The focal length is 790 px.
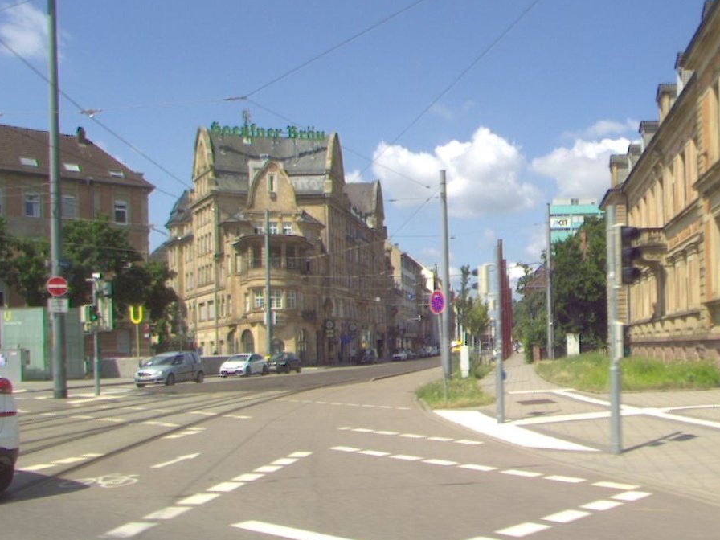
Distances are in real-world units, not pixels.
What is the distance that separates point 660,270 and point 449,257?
15688 millimetres

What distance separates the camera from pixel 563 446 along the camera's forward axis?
38.3 feet

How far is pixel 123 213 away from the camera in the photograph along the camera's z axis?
258ft

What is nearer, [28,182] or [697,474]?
[697,474]

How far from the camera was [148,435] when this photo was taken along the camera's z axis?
46.9 ft

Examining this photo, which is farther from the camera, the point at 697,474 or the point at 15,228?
the point at 15,228

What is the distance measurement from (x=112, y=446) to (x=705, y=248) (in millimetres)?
20343

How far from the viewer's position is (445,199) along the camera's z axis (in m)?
28.2

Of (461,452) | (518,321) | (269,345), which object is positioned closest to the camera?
(461,452)

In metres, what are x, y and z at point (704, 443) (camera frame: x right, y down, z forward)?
(5.00, 2.42, 10.71)

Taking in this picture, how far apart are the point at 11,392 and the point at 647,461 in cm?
732

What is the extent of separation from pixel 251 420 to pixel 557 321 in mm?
54185

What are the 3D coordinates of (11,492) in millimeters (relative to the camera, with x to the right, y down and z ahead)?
(-3532, 2250, 8803)

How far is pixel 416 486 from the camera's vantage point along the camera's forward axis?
8738 mm

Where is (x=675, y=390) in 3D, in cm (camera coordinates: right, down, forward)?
(843, 308, 1994)

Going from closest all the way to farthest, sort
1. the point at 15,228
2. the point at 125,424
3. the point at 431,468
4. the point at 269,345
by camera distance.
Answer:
the point at 431,468
the point at 125,424
the point at 15,228
the point at 269,345

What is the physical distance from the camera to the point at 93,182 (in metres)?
72.5

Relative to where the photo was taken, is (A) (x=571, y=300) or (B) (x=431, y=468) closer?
(B) (x=431, y=468)

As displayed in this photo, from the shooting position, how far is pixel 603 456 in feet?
34.5

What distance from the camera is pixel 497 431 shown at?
14165 mm

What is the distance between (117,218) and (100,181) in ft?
10.7

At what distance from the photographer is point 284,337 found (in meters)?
78.9

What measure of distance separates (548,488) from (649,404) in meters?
9.46
